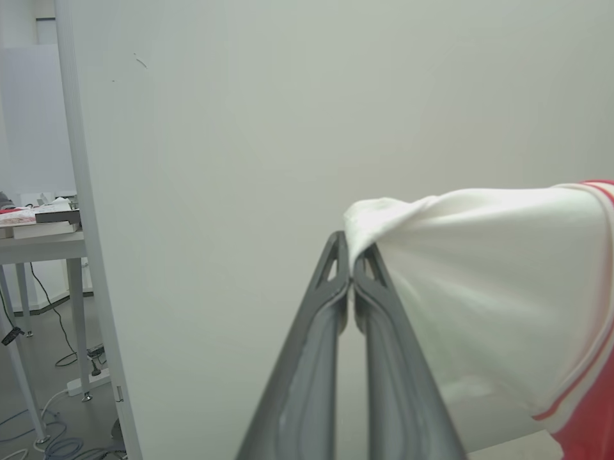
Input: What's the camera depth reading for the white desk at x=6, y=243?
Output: roughly 65.2 centimetres
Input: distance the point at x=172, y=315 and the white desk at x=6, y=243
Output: roughly 36.9 centimetres
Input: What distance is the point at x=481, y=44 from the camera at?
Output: roughly 55.3 centimetres
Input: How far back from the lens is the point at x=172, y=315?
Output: roughly 62.3 centimetres
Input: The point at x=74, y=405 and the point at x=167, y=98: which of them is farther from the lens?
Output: the point at x=74, y=405
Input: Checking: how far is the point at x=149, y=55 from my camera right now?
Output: roughly 52.2 centimetres
